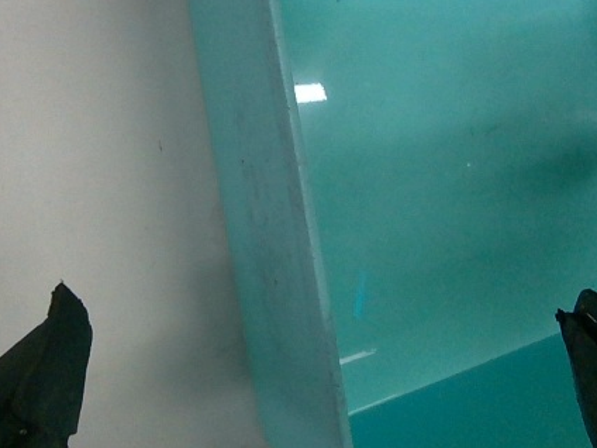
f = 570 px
how far sideways is the box from the tool tip
(Unit: mm) Tell me briefly. -> Estimate: 88 mm right.
What's the along-axis gap between the gripper tips and the box (mm)? Answer in a sentence. -> I'd say 233 mm.
